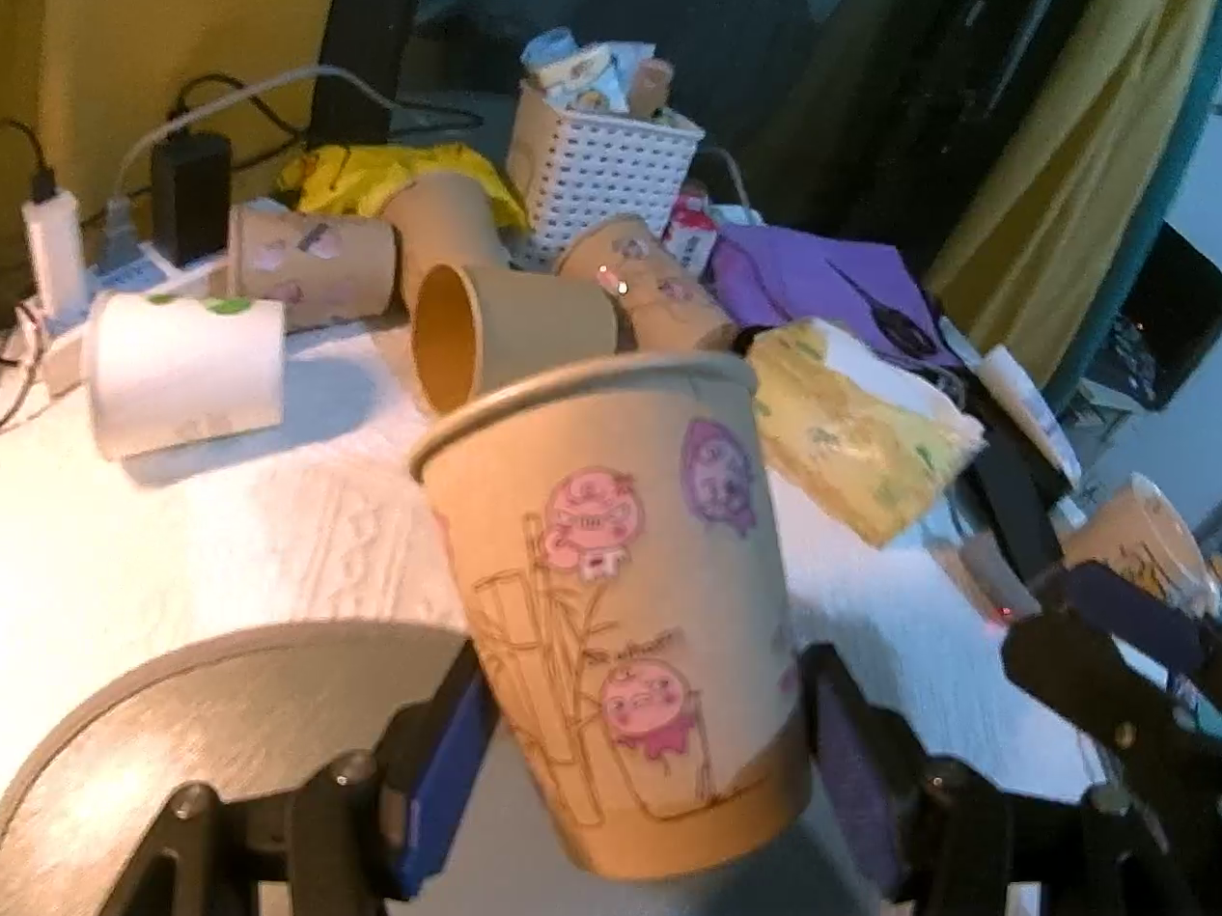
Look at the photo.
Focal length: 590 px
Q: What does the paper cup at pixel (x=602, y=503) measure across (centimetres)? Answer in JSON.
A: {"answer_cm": 5.5}
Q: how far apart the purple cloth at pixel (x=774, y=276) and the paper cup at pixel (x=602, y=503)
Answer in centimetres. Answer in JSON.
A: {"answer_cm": 35.9}
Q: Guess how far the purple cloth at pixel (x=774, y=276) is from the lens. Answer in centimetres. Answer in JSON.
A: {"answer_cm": 39.2}
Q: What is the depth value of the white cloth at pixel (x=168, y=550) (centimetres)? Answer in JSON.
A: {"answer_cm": 17.0}
